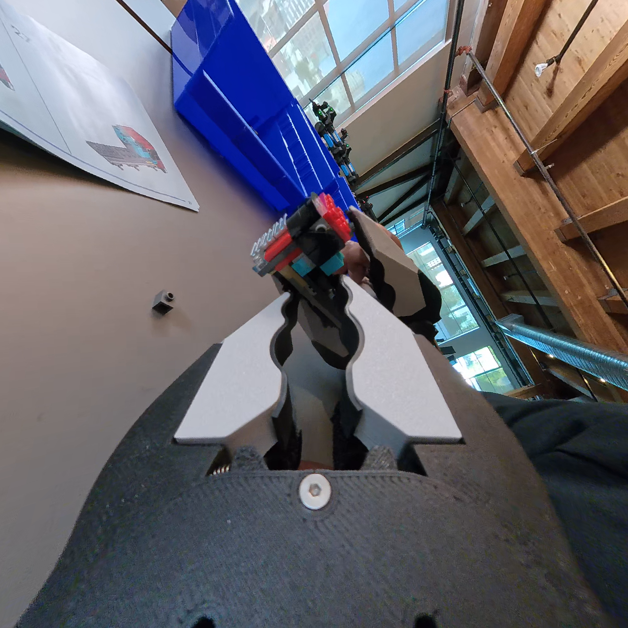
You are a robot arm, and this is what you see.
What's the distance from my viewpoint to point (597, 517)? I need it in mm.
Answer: As far as I can tell, point (597, 517) is 203 mm from the camera.
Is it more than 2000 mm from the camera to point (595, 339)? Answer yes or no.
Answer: yes
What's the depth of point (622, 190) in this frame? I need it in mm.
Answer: Relative to the camera, point (622, 190) sits at a depth of 3062 mm.
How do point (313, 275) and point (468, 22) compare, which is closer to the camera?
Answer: Point (313, 275) and point (468, 22) differ in depth, and the closer of them is point (313, 275).
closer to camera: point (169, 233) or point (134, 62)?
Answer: The nearer to the camera, of point (169, 233) and point (134, 62), is point (169, 233).
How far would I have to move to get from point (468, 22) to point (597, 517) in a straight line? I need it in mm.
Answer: In the real scene, point (468, 22) and point (597, 517) are separated by 5159 mm, point to point.
